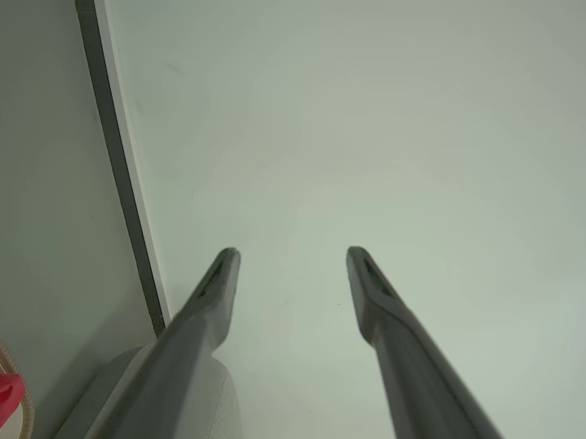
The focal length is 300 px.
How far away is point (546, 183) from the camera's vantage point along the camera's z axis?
27.10 inches

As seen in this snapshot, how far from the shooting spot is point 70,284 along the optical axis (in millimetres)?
611

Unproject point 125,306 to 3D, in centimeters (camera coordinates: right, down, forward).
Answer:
(-47.3, 24.6, 81.3)

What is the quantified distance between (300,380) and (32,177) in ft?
3.213

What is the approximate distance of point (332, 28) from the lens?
59.2cm

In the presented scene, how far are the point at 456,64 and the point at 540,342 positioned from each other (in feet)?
2.825

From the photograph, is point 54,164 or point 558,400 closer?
point 54,164

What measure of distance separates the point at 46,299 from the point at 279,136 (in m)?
0.582

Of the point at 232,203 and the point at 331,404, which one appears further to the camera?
the point at 331,404

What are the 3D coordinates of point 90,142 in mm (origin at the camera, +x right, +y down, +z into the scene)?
(-459, -174, 661)

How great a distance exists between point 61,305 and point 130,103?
0.465m

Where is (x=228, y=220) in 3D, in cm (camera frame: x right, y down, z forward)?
(-17.0, 0.3, 78.6)

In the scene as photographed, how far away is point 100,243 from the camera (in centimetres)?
70.5

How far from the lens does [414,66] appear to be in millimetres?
609

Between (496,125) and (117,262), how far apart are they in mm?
969

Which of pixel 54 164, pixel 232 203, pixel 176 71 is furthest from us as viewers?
pixel 232 203

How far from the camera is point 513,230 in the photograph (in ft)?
2.441

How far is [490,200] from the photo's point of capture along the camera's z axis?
71.7 centimetres

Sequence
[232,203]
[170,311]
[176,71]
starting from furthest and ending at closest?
[170,311], [232,203], [176,71]

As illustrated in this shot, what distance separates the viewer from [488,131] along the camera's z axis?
0.651 meters

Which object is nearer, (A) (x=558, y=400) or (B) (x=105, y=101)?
(B) (x=105, y=101)

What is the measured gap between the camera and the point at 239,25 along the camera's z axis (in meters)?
0.598

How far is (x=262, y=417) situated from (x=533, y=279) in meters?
1.069
